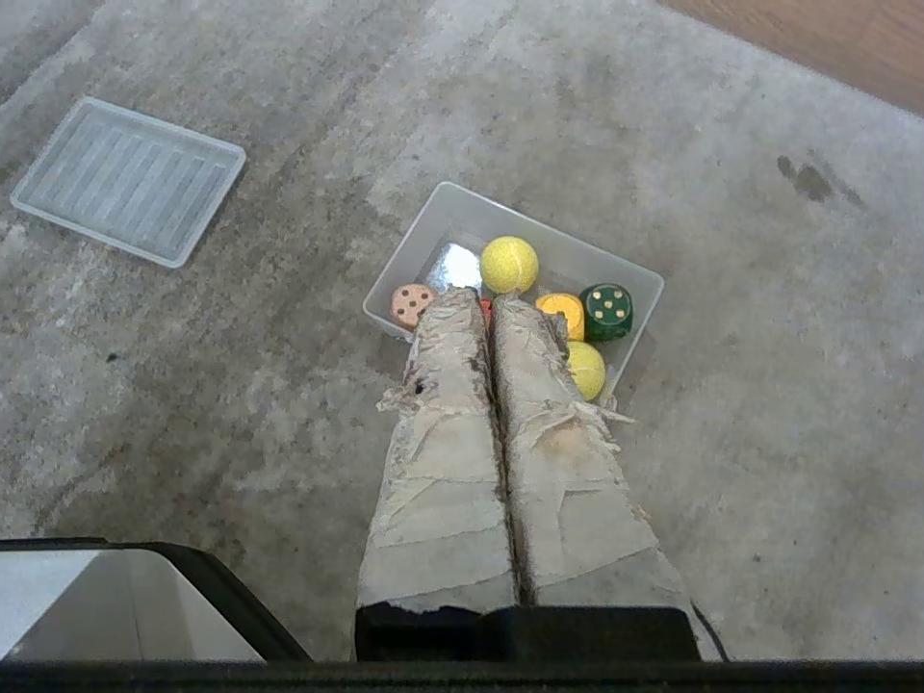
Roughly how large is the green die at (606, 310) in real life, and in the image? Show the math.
Real size: about 5.7 cm
Opposite edges: (603, 284), (611, 338)
Size in the image = sqrt((611 - 603)^2 + (338 - 284)^2) = 55 px
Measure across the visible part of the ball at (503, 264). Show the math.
Real size: about 6.2 cm
Opposite edges: (480, 267), (537, 262)
Size in the image = sqrt((537 - 480)^2 + (267 - 262)^2) = 57 px
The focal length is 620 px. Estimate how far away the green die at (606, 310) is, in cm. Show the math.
Depth = focal length * real size / size in the image = 620 * 5.7 / 55 = 64.3 cm
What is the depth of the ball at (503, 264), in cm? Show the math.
Depth = focal length * real size / size in the image = 620 * 6.2 / 57 = 67.4 cm
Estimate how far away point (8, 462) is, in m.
0.698
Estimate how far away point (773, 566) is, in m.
0.610
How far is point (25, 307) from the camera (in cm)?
76.0
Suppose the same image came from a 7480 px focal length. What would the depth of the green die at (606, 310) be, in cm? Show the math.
Depth = focal length * real size / size in the image = 7480 * 5.7 / 55 = 775.2 cm
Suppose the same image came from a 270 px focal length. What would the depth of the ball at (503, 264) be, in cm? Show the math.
Depth = focal length * real size / size in the image = 270 * 6.2 / 57 = 29.4 cm
